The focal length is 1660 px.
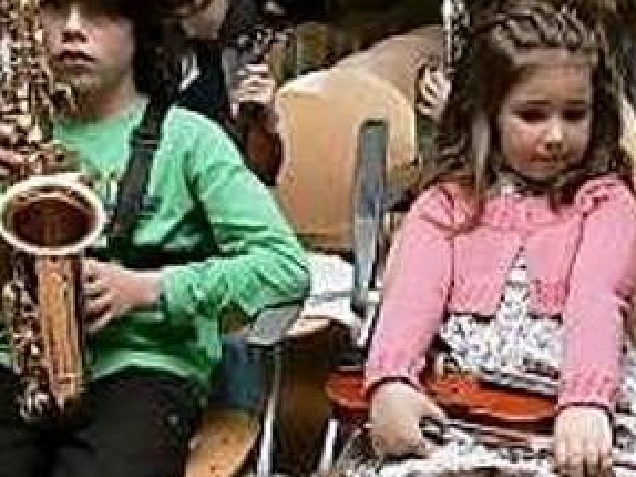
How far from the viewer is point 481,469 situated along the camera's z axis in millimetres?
2050

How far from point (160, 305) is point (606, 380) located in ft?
1.97

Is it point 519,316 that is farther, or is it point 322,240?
point 322,240

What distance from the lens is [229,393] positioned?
257 centimetres

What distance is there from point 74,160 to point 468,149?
1.79 ft

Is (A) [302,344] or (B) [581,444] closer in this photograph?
(B) [581,444]

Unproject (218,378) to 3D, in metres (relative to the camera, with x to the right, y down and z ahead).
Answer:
(-0.15, 0.21, 2.52)

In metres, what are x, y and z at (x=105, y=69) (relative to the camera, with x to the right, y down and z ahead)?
(-0.29, -0.23, 2.34)

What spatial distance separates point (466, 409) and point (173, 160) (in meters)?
0.55

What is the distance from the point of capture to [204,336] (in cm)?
234

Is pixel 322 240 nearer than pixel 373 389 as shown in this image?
No

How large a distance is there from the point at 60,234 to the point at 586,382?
68cm

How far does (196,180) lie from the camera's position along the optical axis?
2.33 meters

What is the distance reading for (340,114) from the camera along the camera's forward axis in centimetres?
315

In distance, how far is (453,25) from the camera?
3171 mm

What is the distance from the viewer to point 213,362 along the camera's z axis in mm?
2388

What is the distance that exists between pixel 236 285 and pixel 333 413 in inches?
8.9

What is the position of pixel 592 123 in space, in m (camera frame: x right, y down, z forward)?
(0.38, -0.16, 2.31)

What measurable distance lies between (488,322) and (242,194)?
15.2 inches

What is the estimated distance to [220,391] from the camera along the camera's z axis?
2537mm

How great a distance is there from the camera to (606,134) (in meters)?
2.35
